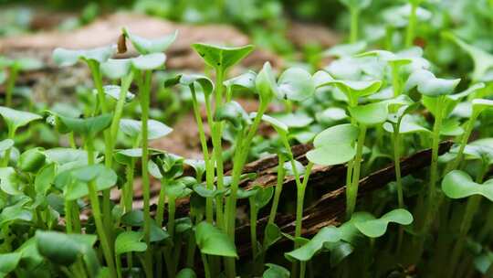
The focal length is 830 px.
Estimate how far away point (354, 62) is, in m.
0.34
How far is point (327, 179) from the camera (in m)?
0.31
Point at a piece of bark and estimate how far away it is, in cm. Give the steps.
Location: (337, 196)
Edge pixels: (238, 243), (452, 143)
Size in the image = √((452 - 238)² + (243 - 143)²) = 236 px
Physical size ≈ 8.5 cm
Distance from the camera = focal length · physical size / size in the image = 830 · 8.5 / 236 = 29.9 cm
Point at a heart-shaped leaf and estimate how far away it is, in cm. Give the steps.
Location: (377, 111)
Edge pixels: (353, 118), (410, 100)
Size in the image = √((410 - 353)² + (118 - 100)²) = 60 px
Physical size ≈ 1.9 cm
Distance from the camera = focal length · physical size / size in the image = 830 · 1.9 / 60 = 26.3 cm
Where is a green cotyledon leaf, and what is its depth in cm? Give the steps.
Location: (82, 55)
Edge pixels: (53, 58), (114, 52)
Size in the image = √((114 - 53)² + (58 - 52)²) = 61 px
Physical size ≈ 1.8 cm
Distance from the camera = focal length · physical size / size in the image = 830 · 1.8 / 61 = 24.5 cm
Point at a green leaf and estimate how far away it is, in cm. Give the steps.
Location: (349, 86)
Edge pixels: (316, 80), (378, 90)
Size in the image = √((378 - 316)² + (90 - 80)²) = 63 px
Physical size ≈ 2.1 cm
Distance from the camera = focal length · physical size / size in the image = 830 · 2.1 / 63 = 27.7 cm
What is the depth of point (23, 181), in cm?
28.9
